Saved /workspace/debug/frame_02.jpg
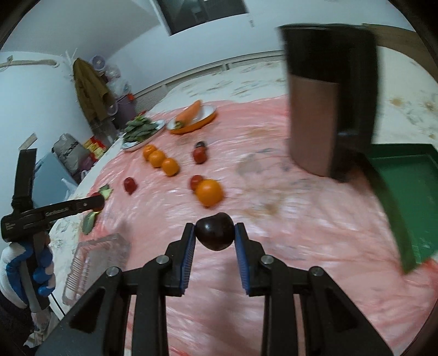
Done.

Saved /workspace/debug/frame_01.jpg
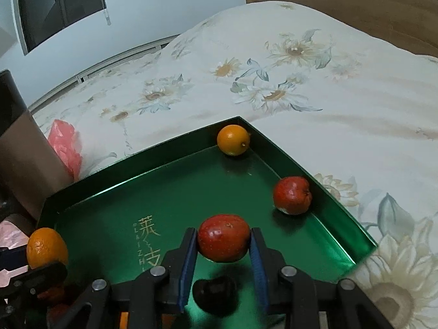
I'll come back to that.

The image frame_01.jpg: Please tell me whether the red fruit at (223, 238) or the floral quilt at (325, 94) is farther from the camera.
The floral quilt.

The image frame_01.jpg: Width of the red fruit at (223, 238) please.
1.2 inches.

